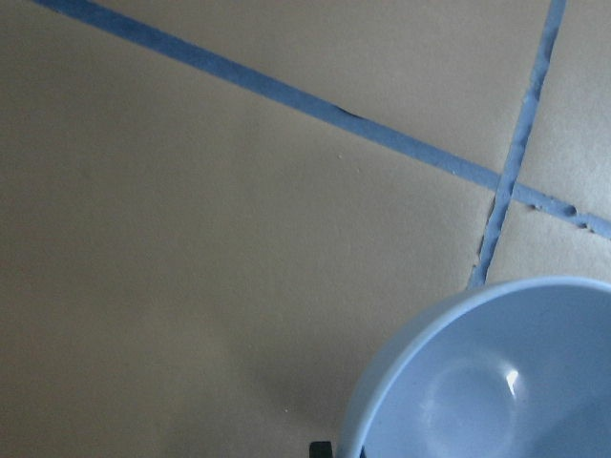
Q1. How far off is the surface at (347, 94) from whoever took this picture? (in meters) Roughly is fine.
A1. approximately 0.22 m

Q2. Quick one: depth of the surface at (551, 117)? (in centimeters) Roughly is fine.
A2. approximately 25 cm

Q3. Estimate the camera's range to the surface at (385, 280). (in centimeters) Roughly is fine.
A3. approximately 23 cm

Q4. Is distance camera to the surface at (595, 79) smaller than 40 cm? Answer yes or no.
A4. yes

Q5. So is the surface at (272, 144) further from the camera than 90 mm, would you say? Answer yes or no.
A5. yes

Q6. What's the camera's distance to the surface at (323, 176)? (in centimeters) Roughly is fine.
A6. approximately 22 cm

